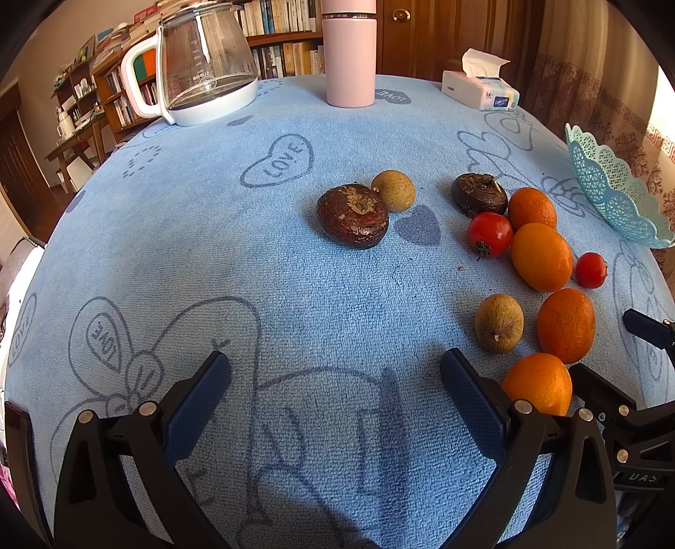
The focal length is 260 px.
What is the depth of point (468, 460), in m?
0.08
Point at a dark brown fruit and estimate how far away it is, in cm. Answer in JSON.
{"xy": [352, 214], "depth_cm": 13.2}
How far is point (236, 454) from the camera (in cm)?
8.3
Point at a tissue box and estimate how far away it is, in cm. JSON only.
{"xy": [479, 92], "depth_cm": 27.9}
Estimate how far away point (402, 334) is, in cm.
11.6
